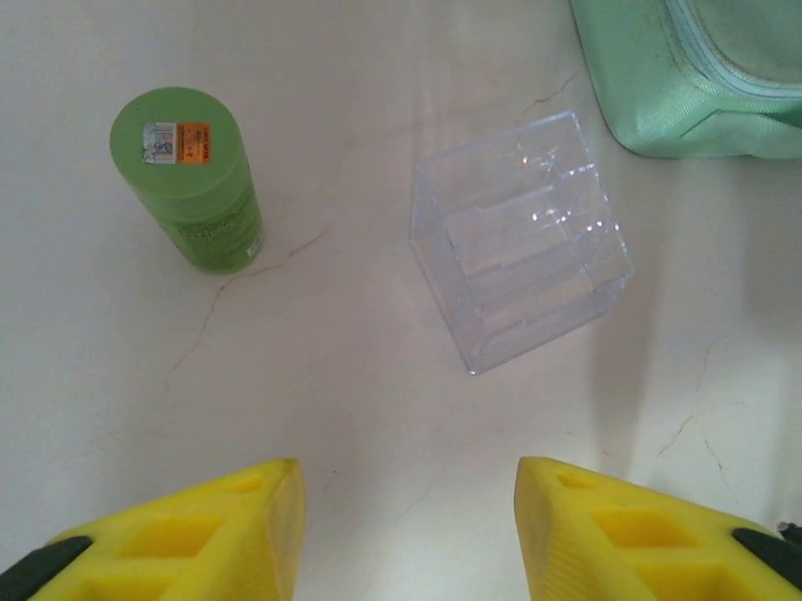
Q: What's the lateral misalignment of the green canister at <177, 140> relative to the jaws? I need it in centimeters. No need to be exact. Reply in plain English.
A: I need to move sideways to line up with the green canister at <177, 140>, and the move is 9 cm to the left.
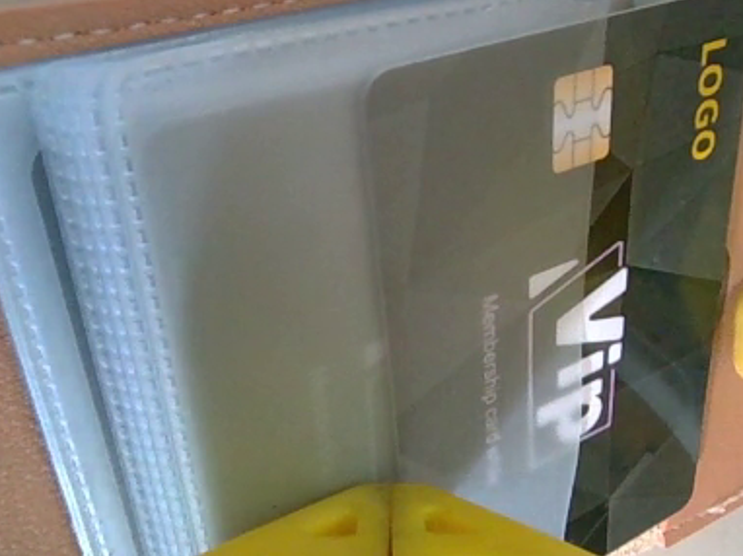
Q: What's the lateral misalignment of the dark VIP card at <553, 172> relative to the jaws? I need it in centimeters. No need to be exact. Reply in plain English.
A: I need to move sideways to line up with the dark VIP card at <553, 172>, and the move is 2 cm to the right.
